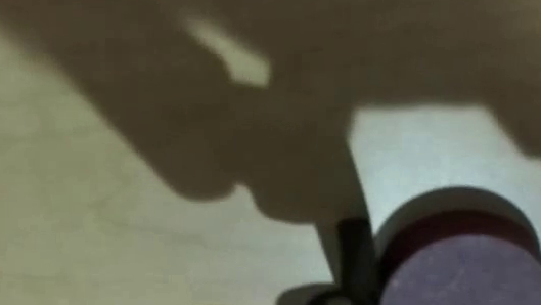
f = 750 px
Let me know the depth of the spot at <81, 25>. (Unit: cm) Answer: ~15.6 centimetres
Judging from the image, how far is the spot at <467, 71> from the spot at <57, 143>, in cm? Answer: ~8.8 centimetres
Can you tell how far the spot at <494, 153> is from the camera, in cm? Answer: ~15.9 centimetres
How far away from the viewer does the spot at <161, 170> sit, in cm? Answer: ~16.6 centimetres
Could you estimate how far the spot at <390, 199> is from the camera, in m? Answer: ~0.165 metres
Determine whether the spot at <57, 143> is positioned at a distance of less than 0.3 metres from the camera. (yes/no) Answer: Yes
